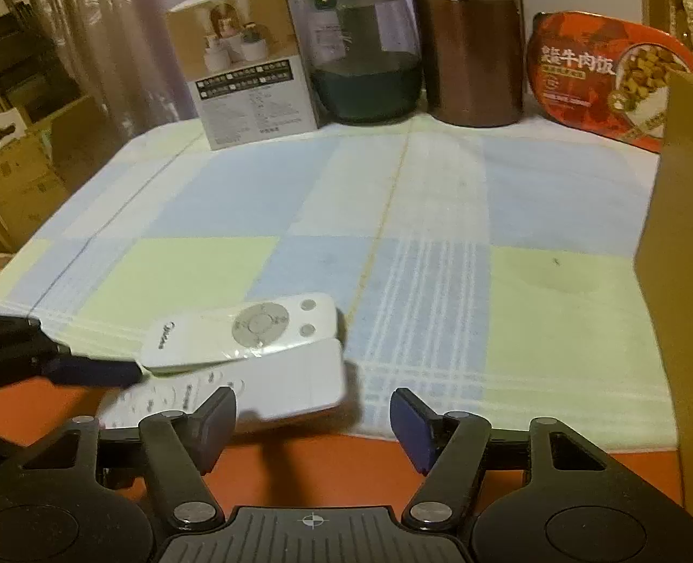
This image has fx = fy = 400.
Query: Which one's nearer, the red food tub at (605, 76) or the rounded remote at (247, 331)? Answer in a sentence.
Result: From the camera's viewpoint, the closer of the red food tub at (605, 76) and the rounded remote at (247, 331) is the rounded remote.
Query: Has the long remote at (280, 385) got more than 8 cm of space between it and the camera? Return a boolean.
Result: True
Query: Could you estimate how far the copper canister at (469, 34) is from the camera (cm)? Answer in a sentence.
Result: The z-distance from the camera to the copper canister at (469, 34) is 32.5 cm.
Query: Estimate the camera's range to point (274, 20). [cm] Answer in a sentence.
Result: Looking through the camera, point (274, 20) is about 34.4 cm away.
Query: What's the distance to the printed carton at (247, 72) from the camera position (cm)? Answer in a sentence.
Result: The printed carton at (247, 72) lies at roughly 38.2 cm from the camera.
